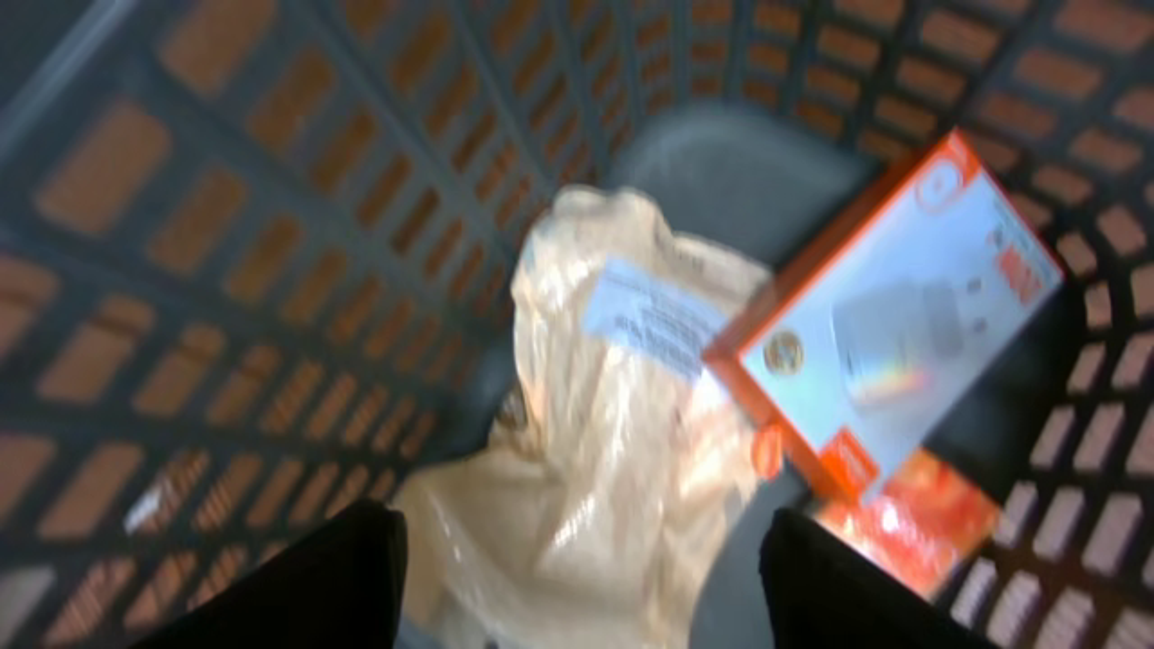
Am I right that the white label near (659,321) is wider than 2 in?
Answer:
Nope.
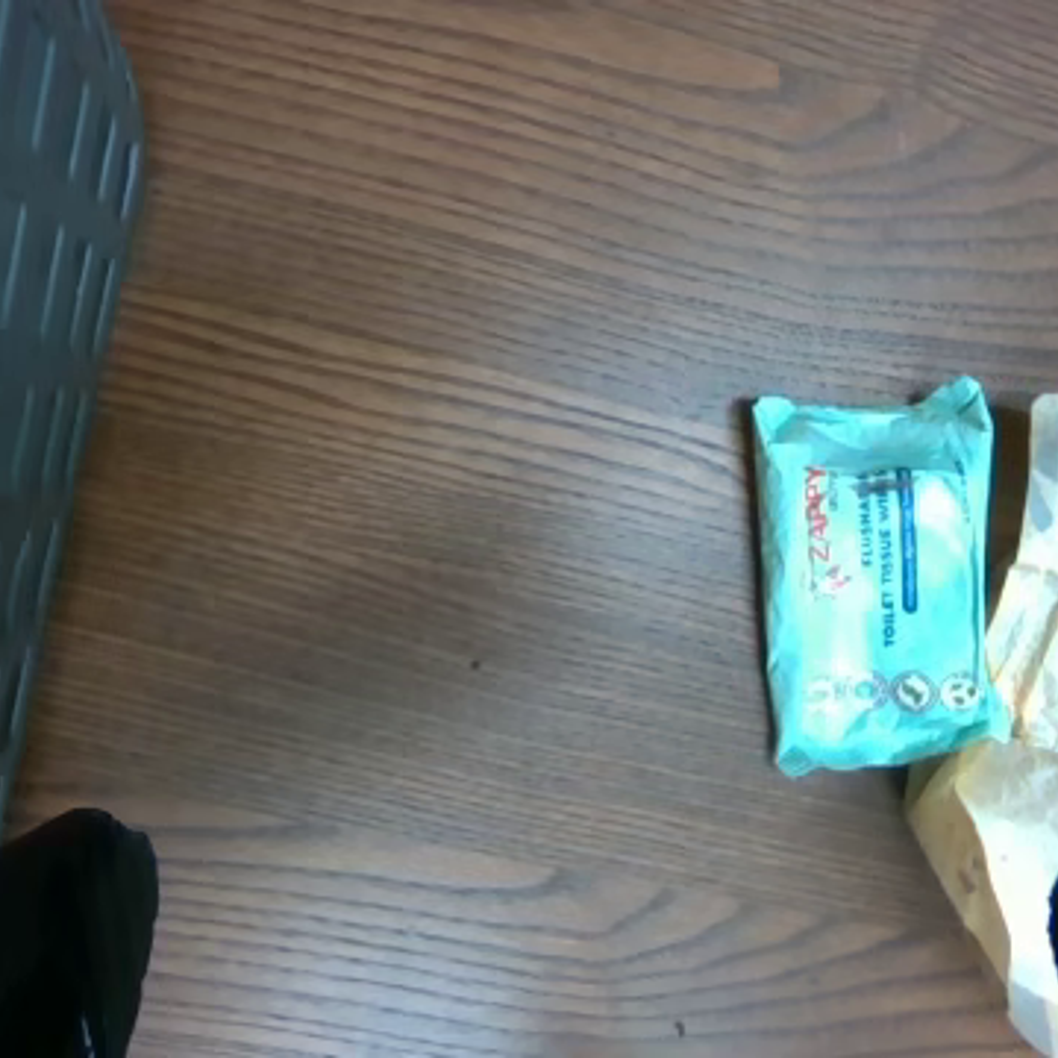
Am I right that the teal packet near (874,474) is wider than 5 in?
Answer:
Nope.
